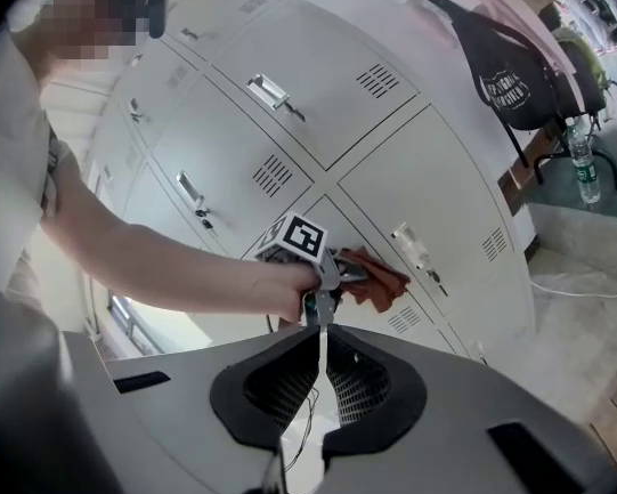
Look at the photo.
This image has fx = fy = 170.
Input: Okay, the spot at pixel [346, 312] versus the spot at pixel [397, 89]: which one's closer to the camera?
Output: spot at pixel [397, 89]
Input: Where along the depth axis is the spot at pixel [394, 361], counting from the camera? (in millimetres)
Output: 60
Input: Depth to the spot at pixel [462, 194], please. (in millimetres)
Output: 251
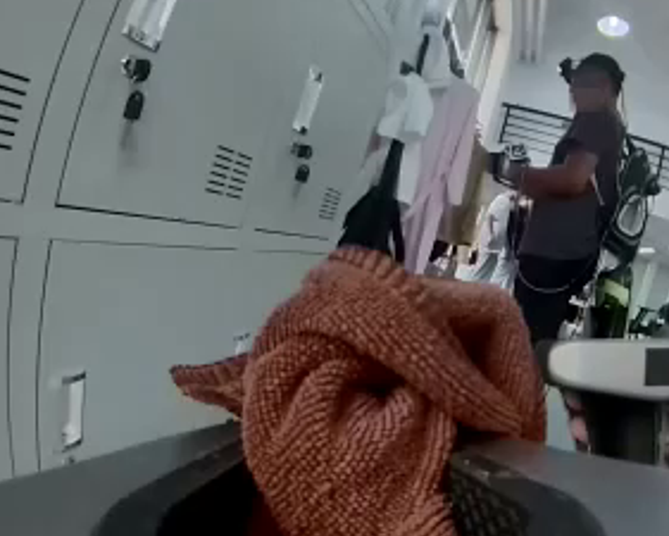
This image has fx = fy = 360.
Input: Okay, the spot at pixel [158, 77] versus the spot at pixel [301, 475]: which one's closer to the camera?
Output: spot at pixel [301, 475]
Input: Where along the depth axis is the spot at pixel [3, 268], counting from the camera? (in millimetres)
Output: 225
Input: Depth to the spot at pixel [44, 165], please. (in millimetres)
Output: 231
